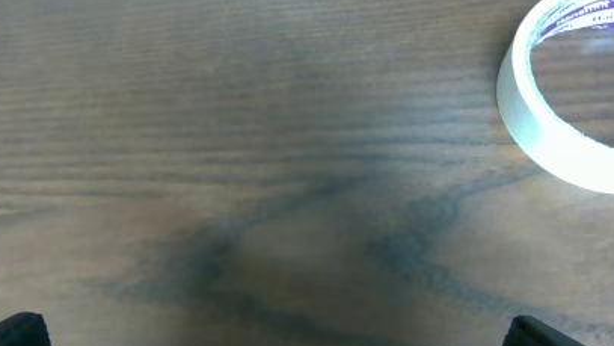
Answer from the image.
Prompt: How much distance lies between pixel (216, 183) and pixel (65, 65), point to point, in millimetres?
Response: ~111 millimetres

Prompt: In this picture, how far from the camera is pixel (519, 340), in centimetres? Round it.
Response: Looks like 9 centimetres.

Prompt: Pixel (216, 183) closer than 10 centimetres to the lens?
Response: no

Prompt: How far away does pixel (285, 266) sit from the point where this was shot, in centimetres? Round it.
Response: The camera is 20 centimetres from pixel (285, 266).

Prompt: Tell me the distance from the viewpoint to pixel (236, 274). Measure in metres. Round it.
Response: I'd say 0.20 metres.

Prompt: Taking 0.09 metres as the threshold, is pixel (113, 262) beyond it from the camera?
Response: yes

